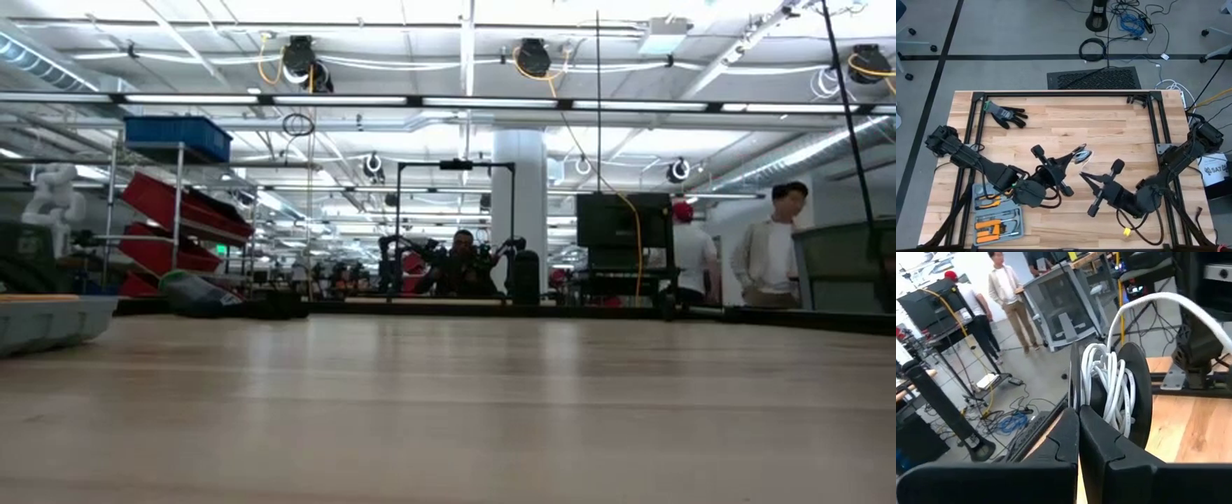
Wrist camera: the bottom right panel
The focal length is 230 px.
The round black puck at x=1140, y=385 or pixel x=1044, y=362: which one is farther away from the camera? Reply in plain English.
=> As for the round black puck at x=1140, y=385 and pixel x=1044, y=362, the farther away is pixel x=1044, y=362.
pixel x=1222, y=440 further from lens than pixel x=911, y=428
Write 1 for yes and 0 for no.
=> 0
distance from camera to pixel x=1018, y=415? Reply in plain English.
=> From the lens, pixel x=1018, y=415 is about 7.7ft away.
